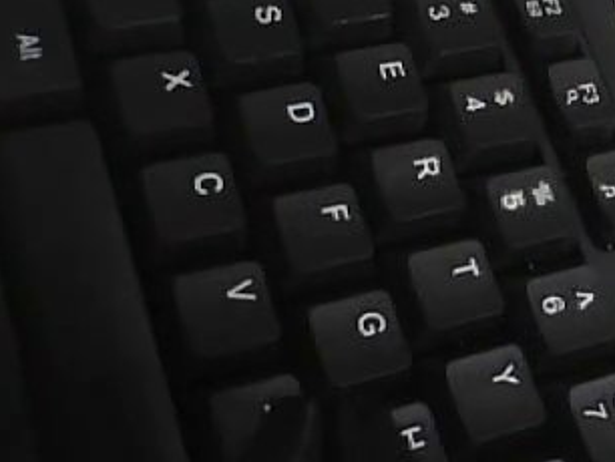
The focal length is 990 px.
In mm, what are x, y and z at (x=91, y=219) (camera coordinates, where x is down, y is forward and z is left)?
(-2, 152, 33)

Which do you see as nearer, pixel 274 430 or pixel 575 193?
pixel 274 430

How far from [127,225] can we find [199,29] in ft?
0.124

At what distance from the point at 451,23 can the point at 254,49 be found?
0.126 ft

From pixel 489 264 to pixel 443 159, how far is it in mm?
20

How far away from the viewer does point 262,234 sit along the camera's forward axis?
16.0 cm

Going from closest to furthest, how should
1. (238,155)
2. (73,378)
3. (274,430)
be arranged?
(274,430), (73,378), (238,155)

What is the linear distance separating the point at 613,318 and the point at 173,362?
0.078m

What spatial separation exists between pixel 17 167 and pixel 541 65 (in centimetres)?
9.7

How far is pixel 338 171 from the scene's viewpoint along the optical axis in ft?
0.555

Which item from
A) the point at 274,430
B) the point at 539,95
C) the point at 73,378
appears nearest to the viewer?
the point at 274,430

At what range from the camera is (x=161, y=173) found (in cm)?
15.7

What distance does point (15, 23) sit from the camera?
161mm

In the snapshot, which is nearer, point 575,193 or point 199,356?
point 199,356

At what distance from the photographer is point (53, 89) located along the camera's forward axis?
0.158 meters

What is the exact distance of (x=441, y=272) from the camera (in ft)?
0.538

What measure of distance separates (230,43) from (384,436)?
0.087 meters

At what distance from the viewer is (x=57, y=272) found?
5.84 inches

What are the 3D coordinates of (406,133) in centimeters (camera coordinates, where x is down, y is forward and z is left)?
(-1.7, 17.5, -1.8)

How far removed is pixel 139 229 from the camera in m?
0.155

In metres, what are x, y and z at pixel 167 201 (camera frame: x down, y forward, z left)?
(-0.005, 0.156, 0.022)

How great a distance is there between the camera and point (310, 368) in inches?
6.04

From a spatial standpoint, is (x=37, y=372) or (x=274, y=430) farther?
(x=37, y=372)
